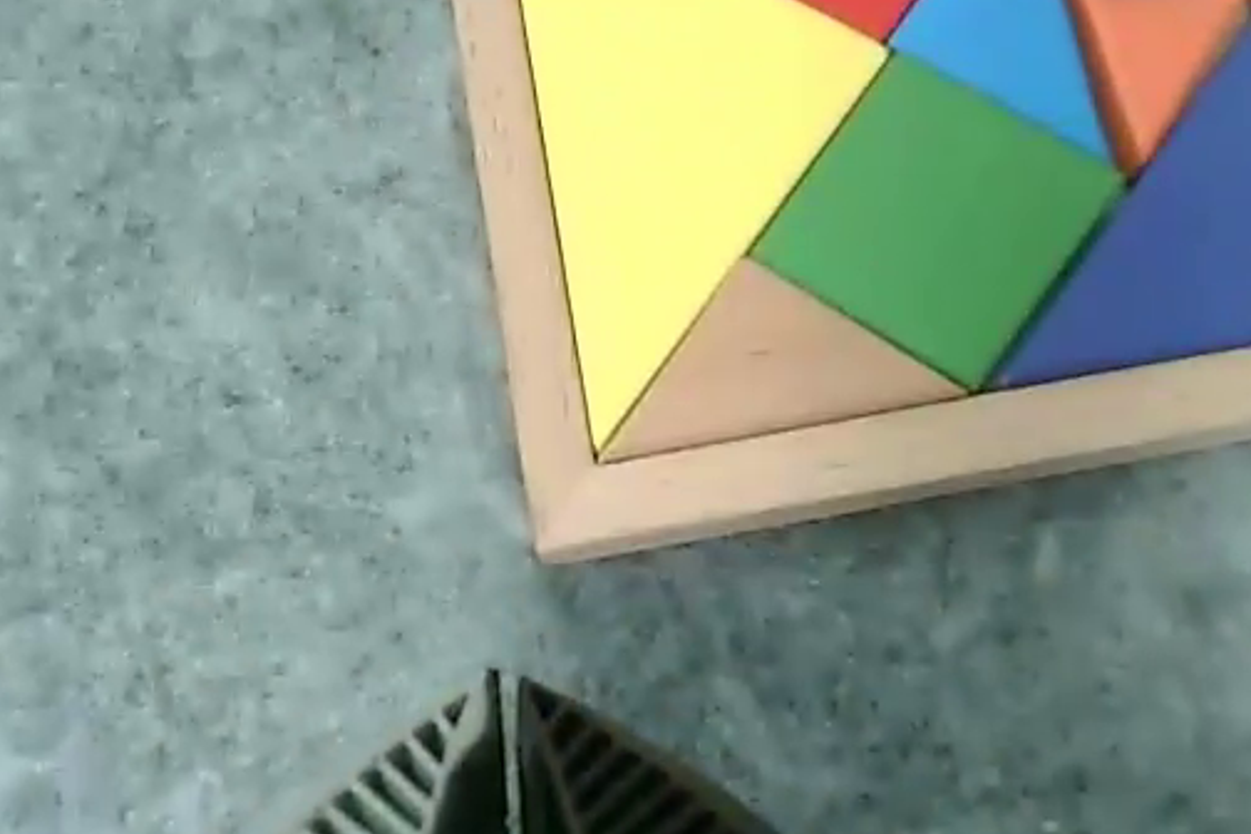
Operator: To bring the green square to the middle of the view, should the viewport pan right or left?
Robot: Right.
Operator: With y growing downward, would a filter keeping objects whose y is smaller than the y of the small plain wooden triangle located at 773,363 keep the small blue triangle located at 994,28?
Robot: Yes.
Operator: If this photo were printed on thin paper and viewed through the back against a light, would the yellow triangle located at 696,90 appear to the left or right of the green square?
Robot: Right.
Operator: Which way should I push the yellow triangle located at 696,90 to get it closer to the small blue triangle located at 994,28: left or right, from the camera's view?
Robot: Right.
Operator: Zoomed in at the top of this image and scrolling down, which of the small blue triangle located at 994,28 or the green square comes into view first?
Robot: The small blue triangle.
Operator: Turn the image a quarter turn counterclockwise. Which of the green square or the yellow triangle located at 696,90 would then be further right?
Robot: The green square.
